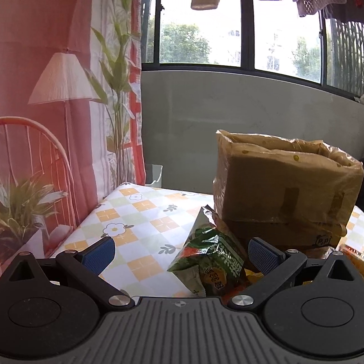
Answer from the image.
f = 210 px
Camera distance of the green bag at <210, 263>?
261 millimetres or so.
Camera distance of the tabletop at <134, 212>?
544 millimetres or so.
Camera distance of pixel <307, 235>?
356 millimetres or so.
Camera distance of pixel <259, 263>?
113 millimetres or so.
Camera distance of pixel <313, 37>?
1236 millimetres or so.
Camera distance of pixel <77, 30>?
369 millimetres or so.
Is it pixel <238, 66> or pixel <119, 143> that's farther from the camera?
It's pixel <238, 66>.
